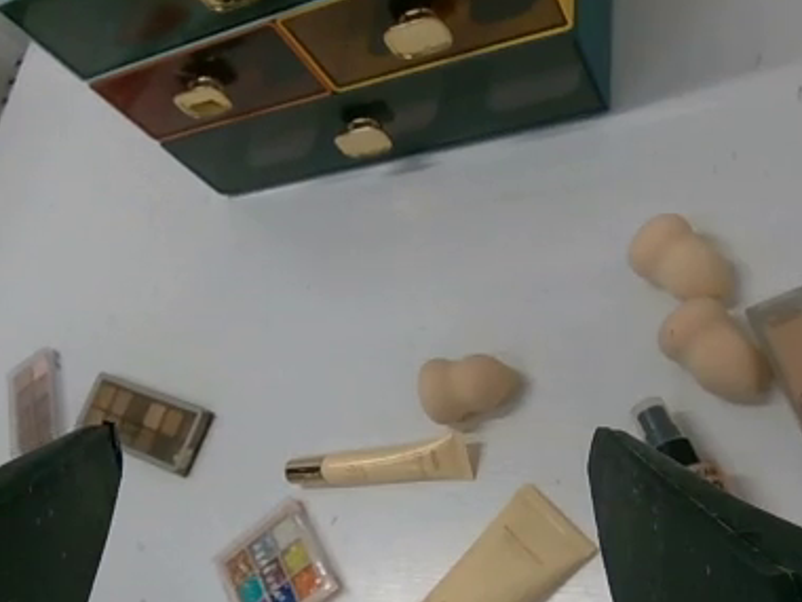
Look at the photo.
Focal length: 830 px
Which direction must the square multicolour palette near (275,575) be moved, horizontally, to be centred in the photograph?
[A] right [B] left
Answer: A
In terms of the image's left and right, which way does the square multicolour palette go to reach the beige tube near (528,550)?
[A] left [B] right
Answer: B
